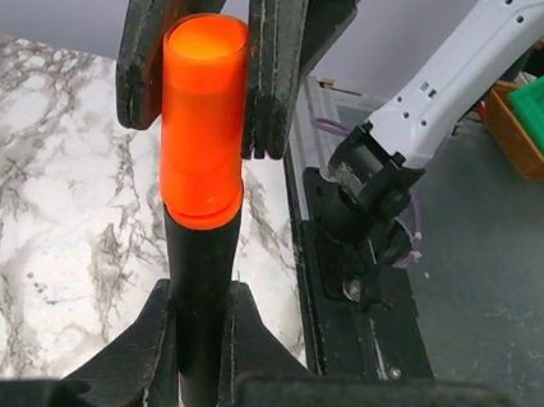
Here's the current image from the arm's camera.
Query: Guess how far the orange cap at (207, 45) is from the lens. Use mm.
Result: It's 80 mm away.
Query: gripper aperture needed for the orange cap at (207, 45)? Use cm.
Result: Close to 1.4 cm.
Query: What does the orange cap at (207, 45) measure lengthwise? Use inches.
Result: Maybe 1.5 in.
